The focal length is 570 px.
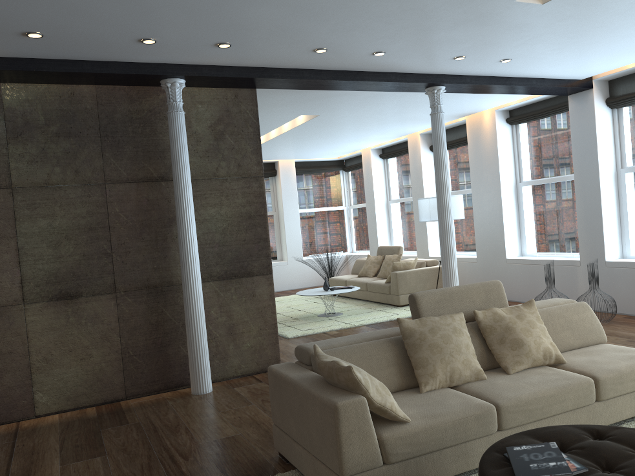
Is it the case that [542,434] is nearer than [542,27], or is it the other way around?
[542,434]

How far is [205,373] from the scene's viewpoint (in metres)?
5.29

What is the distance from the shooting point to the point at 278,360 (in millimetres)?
5926

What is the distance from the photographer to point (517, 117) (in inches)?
347

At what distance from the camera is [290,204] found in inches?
524

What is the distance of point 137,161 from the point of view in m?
5.37

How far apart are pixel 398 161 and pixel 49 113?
8.20m

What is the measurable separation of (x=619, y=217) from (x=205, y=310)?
547 centimetres

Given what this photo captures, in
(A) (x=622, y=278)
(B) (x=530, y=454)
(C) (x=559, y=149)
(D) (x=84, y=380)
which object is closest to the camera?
(B) (x=530, y=454)

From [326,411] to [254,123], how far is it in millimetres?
3676

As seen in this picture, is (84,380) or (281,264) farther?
(281,264)

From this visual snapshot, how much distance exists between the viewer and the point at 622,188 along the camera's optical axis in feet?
24.3

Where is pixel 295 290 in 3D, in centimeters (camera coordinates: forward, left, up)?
(1304, 50, -121)

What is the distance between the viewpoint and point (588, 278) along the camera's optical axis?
762 centimetres

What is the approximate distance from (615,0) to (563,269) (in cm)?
436

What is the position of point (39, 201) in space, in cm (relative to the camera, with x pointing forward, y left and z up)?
(502, 243, 32)

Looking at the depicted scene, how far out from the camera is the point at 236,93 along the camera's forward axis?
5.78m

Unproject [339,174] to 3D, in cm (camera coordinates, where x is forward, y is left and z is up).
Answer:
(1426, -55, 159)

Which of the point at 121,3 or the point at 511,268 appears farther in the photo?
the point at 511,268

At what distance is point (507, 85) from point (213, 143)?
3.51 m

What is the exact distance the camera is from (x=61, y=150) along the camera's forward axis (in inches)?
201

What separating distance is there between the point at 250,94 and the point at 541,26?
2784mm

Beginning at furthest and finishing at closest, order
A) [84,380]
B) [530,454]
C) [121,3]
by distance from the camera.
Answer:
1. [84,380]
2. [121,3]
3. [530,454]
